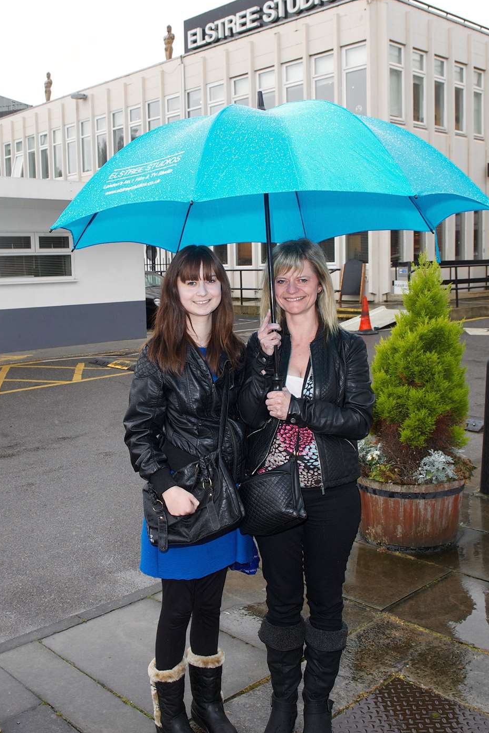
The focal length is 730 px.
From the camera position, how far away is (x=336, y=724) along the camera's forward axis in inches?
119

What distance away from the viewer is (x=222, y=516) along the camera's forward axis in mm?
2682

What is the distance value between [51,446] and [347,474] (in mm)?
5667

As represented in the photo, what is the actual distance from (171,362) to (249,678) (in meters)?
1.61

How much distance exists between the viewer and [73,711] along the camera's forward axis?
10.3 feet

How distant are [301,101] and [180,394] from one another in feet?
4.23

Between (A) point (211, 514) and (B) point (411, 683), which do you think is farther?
(B) point (411, 683)

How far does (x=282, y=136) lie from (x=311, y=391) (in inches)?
37.6

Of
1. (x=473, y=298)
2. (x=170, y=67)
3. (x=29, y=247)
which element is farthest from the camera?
(x=170, y=67)

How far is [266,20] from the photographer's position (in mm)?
27601

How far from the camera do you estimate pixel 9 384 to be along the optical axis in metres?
11.8

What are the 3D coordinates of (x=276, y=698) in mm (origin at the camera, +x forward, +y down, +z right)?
(2888, 1313, 125)

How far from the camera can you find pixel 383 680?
334cm

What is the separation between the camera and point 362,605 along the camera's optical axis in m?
4.05

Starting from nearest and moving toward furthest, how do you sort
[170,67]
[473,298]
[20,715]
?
[20,715] → [473,298] → [170,67]

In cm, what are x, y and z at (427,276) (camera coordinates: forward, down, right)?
(476, -59, 118)

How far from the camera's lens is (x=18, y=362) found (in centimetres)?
1438

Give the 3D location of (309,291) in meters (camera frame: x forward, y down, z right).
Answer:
(2.93, -0.30, 0.26)

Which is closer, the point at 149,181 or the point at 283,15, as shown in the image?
the point at 149,181

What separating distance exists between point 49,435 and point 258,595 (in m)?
4.80

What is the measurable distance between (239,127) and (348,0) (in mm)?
24867

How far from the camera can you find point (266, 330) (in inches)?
111

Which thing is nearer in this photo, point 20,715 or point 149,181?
point 149,181
